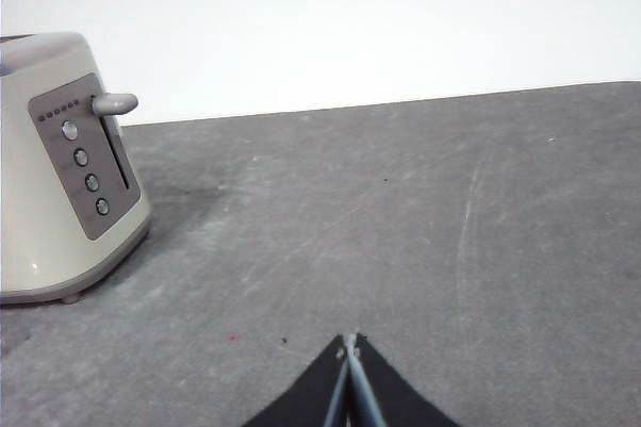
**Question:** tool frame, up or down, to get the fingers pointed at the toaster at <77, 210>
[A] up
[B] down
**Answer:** [B]

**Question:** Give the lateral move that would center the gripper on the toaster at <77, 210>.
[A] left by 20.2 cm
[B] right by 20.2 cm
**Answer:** [A]

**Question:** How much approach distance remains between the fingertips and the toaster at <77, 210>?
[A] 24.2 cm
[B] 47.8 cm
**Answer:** [A]

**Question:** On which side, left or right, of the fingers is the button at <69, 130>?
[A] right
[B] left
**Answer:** [B]

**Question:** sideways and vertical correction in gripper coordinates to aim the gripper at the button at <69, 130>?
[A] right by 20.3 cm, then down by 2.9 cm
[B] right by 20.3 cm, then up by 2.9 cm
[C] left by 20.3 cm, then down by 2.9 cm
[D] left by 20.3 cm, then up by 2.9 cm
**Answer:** [D]

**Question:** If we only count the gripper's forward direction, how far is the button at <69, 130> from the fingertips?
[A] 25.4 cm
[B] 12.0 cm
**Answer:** [A]

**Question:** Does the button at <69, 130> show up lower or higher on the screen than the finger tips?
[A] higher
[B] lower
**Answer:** [A]

